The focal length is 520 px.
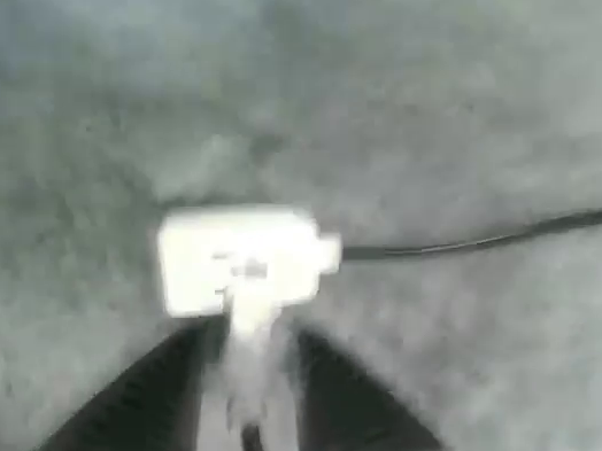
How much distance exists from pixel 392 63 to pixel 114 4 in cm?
8.0

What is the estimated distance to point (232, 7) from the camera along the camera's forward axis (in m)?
0.14

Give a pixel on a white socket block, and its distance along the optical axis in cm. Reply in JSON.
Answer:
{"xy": [238, 259], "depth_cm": 15.3}

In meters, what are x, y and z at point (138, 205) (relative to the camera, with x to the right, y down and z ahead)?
(-0.054, -0.006, 0.171)

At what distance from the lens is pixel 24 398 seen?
20.8cm

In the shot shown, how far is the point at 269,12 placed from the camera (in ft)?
0.48

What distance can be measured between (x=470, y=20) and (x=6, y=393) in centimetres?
21.7

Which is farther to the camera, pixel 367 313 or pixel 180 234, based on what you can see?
pixel 367 313

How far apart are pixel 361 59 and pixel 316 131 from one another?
0.03 meters

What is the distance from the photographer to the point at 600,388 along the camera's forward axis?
209mm

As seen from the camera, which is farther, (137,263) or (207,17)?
(137,263)

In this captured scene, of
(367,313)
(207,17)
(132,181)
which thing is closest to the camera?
(207,17)

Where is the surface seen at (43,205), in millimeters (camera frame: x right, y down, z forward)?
(-85, -6, 170)

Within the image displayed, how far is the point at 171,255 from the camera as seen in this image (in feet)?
0.49

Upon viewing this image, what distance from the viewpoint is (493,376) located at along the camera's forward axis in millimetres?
205

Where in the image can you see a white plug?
(249, 324)

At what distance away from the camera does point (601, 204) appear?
17.4 centimetres

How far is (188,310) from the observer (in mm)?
157

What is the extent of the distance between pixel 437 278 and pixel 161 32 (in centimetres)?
12.1
